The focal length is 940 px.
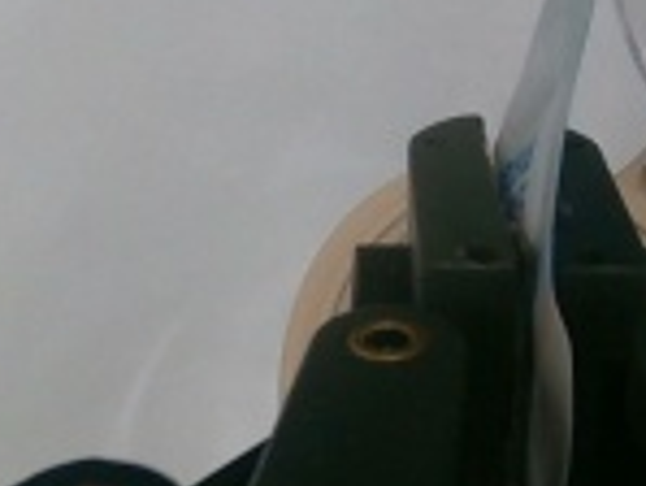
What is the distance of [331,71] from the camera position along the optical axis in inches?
10.63

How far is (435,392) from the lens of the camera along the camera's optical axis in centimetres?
7.2

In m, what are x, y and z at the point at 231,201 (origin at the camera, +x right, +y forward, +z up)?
(-0.023, 0.258, 0.011)

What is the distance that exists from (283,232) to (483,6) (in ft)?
0.304

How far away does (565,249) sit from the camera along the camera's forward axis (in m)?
0.088

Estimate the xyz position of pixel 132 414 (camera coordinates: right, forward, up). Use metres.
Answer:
(-0.046, 0.241, -0.042)

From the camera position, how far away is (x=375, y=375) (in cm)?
7.4

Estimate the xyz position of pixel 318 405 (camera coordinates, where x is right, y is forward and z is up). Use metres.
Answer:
(0.000, 0.071, -0.012)

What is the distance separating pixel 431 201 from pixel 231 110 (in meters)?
0.175

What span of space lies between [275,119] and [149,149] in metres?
0.035

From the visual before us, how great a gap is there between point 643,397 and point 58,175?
8.26 inches

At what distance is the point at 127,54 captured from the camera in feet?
0.880

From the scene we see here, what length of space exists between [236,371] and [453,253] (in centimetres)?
16.5

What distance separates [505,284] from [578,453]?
17 millimetres

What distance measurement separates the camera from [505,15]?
10.94 inches

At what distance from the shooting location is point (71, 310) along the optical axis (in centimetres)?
24.8

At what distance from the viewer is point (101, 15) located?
0.271m

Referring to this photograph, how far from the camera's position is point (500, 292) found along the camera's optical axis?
3.33 inches
